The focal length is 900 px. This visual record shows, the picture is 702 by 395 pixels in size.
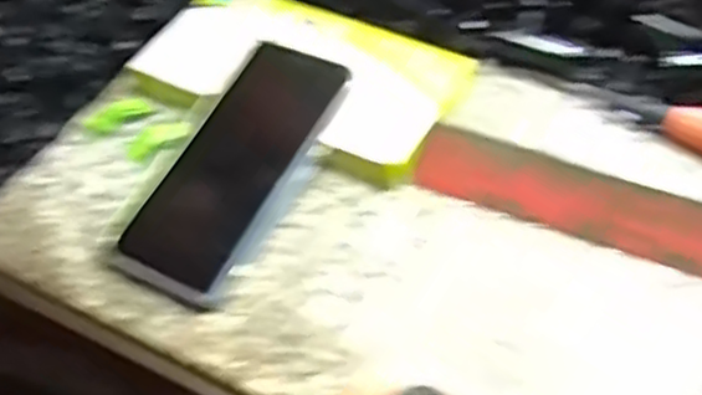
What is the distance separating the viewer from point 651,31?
0.548 meters

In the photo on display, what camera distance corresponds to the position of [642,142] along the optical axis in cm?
49.8

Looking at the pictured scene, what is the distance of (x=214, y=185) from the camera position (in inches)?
18.50

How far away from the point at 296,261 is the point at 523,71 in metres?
0.191

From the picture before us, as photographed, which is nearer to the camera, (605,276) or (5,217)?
(605,276)

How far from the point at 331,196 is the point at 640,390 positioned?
0.601 feet

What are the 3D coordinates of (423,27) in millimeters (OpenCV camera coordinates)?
(43, -101, 536)

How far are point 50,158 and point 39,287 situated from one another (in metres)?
0.092

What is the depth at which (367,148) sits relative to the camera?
477mm

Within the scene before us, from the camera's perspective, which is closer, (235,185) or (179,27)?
(235,185)

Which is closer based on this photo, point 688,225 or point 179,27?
point 688,225

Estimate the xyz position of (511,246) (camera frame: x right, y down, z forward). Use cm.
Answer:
(8.0, 2.4, 44.9)

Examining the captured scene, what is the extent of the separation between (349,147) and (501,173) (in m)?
0.080

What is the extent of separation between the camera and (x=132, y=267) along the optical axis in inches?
17.84

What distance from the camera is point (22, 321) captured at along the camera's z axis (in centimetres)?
96.7

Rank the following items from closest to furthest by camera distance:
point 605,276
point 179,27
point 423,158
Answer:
point 605,276
point 423,158
point 179,27

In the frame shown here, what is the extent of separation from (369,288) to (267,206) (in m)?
0.067

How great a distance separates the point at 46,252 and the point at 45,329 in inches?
22.05

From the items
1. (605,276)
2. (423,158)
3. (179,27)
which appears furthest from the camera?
(179,27)

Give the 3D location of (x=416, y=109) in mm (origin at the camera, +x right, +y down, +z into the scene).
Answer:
(36, -48, 493)

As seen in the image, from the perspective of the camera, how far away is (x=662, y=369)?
404 millimetres

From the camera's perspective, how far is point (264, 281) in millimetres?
442

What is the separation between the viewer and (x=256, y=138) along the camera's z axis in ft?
1.567
